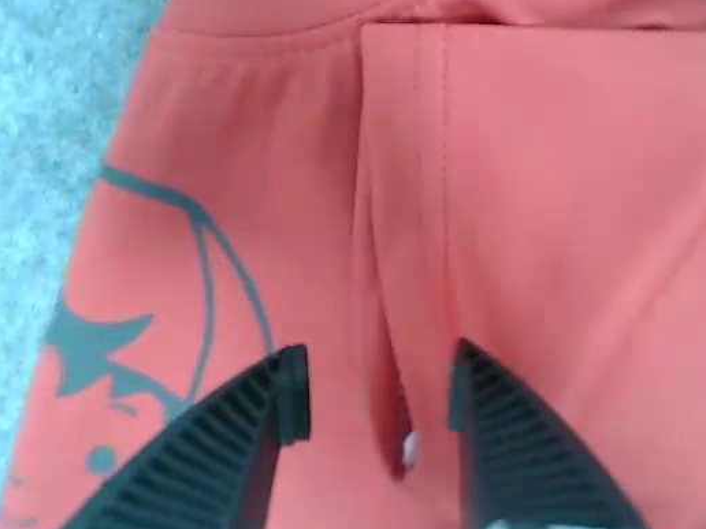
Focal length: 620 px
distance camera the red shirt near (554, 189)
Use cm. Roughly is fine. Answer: Around 15 cm.
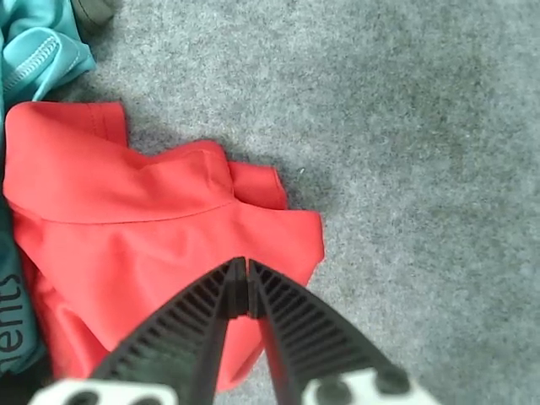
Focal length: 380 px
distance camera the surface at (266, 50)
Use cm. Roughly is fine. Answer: Around 19 cm.
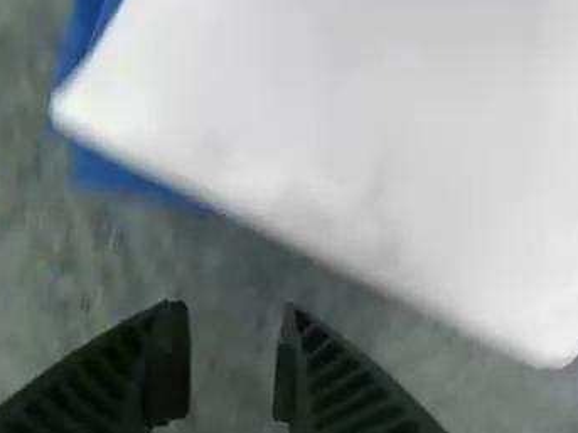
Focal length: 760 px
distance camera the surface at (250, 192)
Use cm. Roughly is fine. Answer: Around 17 cm.
